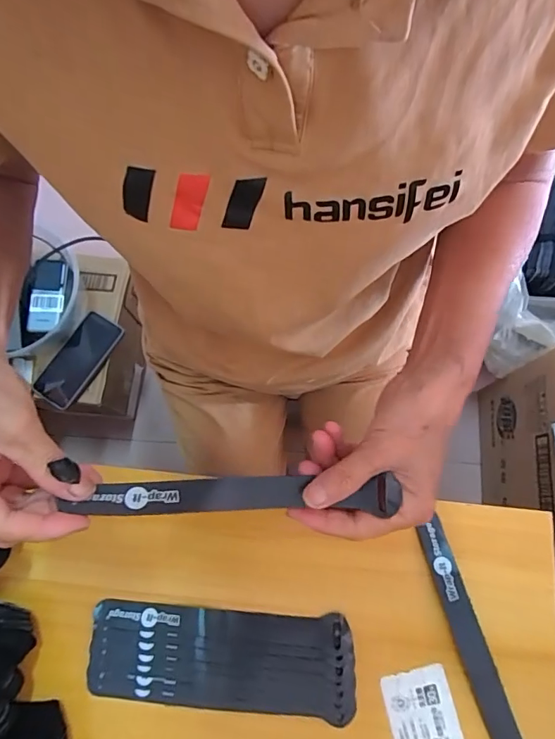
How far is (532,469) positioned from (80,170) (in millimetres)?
701

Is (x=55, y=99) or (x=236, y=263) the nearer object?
(x=55, y=99)

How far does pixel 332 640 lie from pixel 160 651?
132 millimetres

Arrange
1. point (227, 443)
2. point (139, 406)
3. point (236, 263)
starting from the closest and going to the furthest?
point (236, 263)
point (227, 443)
point (139, 406)

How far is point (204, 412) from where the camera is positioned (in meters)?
0.483

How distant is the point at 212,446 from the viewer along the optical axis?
0.475 metres

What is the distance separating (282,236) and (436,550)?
0.270 meters

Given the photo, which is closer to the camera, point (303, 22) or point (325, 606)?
point (303, 22)

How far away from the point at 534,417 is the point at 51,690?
677 millimetres

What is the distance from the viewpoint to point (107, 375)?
75.8 cm

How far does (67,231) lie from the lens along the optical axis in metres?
0.662

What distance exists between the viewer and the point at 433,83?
187mm

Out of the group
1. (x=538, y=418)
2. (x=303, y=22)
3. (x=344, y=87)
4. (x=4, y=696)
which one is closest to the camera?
(x=303, y=22)

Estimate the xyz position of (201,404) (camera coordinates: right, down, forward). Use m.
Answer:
(-0.083, 0.038, 0.486)

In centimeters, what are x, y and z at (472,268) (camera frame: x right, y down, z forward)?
(13.5, -7.0, 30.8)

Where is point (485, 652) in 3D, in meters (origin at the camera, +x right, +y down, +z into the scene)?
(0.152, 0.207, 0.325)

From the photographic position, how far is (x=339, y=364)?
1.377 feet

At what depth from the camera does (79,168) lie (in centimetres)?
23.3

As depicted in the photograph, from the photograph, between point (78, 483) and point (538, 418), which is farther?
point (538, 418)

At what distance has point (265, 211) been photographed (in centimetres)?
23.8

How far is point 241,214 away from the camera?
242mm

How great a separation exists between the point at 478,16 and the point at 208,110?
111 millimetres

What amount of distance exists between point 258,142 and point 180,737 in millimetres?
412
